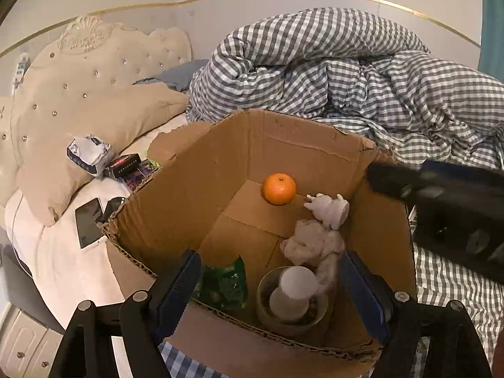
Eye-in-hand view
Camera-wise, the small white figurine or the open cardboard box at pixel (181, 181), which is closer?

open cardboard box

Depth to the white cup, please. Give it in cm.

16.6

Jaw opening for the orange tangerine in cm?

5.9

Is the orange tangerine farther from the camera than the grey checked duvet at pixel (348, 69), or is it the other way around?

grey checked duvet

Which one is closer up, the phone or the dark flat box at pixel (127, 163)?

phone

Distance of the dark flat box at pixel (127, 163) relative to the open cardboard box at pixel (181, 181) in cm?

28.5

